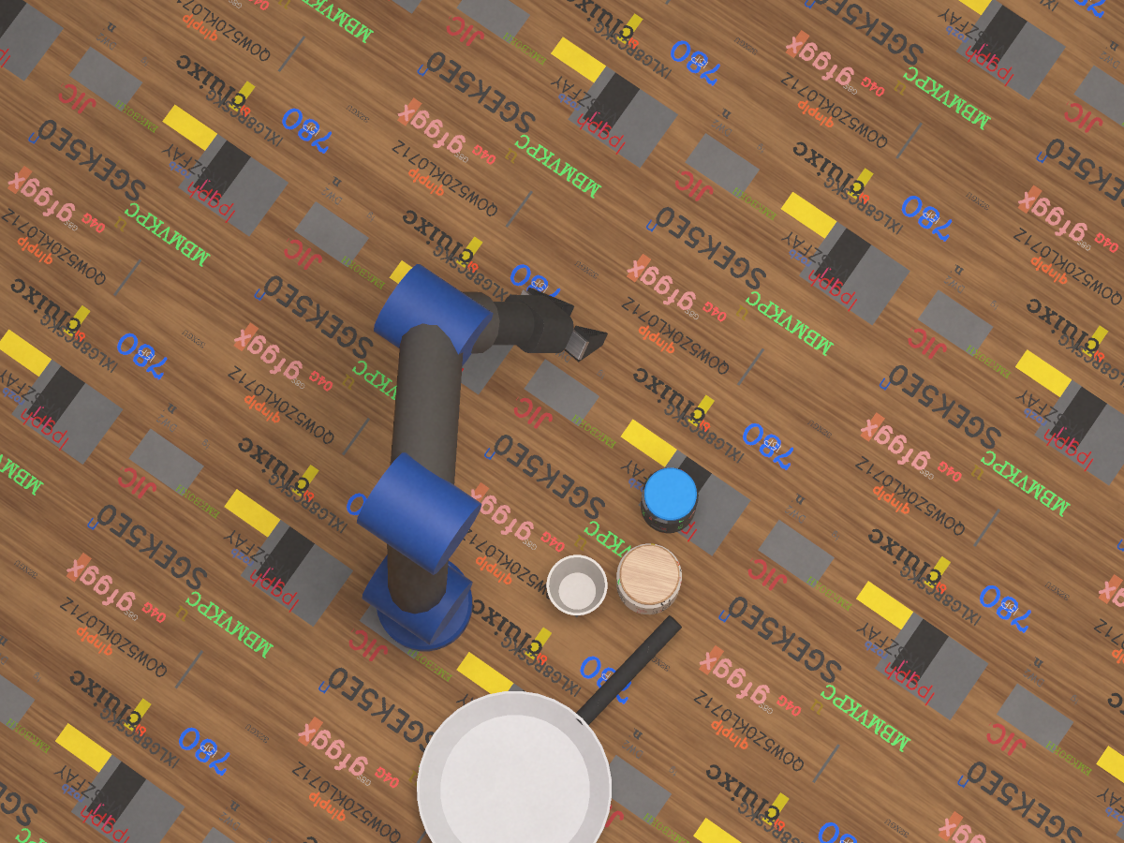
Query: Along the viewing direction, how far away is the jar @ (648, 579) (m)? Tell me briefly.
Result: Roughly 3.64 m.
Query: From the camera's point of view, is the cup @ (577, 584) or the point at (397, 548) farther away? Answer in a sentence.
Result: The farther one is the cup @ (577, 584).
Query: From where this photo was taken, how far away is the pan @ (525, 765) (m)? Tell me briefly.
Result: Approximately 3.71 m.
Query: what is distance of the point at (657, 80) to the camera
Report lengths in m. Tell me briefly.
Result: Close to 3.85 m.
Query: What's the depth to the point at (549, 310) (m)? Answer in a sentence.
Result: It's roughly 3.42 m from the lens.
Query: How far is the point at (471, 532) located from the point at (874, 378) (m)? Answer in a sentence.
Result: It comes to 0.55 m.
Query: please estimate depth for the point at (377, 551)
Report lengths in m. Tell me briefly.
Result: Close to 3.76 m.
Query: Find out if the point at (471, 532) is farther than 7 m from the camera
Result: no
